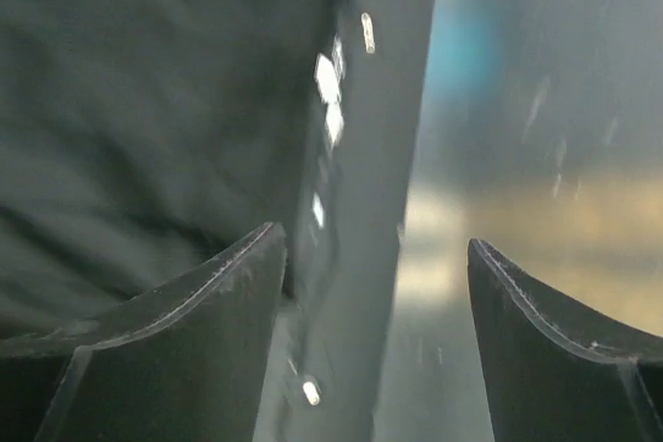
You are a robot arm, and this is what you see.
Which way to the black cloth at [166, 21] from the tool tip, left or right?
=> left
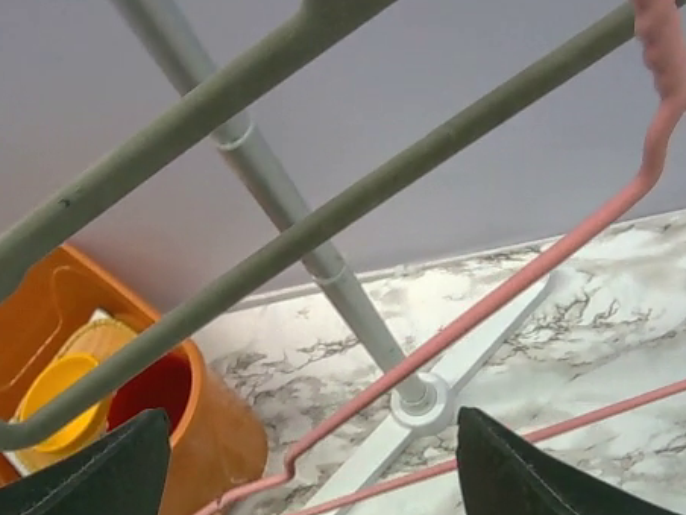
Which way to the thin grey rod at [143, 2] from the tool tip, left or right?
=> left
